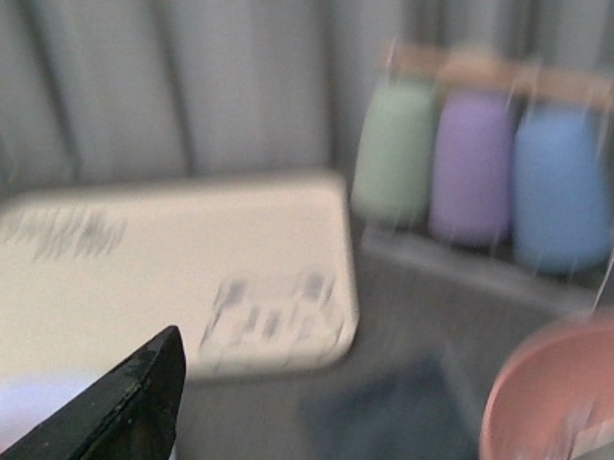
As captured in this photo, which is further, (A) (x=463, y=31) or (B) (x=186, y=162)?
(B) (x=186, y=162)

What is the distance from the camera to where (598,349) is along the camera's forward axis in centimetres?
36.8

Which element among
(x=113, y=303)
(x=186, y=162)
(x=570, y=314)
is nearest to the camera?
(x=570, y=314)

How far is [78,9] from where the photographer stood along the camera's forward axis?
0.641 m

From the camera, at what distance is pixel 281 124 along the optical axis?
2.340 ft

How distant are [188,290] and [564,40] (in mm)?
484

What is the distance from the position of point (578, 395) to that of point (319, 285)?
0.254 m

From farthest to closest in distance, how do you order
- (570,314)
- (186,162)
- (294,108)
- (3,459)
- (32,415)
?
1. (186,162)
2. (294,108)
3. (570,314)
4. (32,415)
5. (3,459)

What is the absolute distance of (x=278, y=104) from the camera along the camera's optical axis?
697 mm

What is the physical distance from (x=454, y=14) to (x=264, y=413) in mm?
470

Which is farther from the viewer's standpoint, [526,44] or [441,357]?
[526,44]

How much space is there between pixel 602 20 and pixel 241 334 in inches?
19.50

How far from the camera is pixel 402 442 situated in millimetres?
415

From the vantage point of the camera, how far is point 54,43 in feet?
2.286

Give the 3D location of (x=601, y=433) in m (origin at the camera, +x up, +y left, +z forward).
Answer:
(-0.127, -0.183, 0.364)

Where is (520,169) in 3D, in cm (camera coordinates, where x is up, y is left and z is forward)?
(4.8, -16.9, 46.6)

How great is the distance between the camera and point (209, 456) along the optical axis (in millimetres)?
435

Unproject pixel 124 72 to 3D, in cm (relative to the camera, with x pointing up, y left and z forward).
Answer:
(17.5, 20.1, 68.8)

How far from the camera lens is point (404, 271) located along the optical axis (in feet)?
1.883

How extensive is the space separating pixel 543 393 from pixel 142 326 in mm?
339

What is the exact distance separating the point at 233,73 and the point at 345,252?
9.56 inches

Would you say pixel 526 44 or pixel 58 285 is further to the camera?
pixel 526 44

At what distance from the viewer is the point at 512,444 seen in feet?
1.161
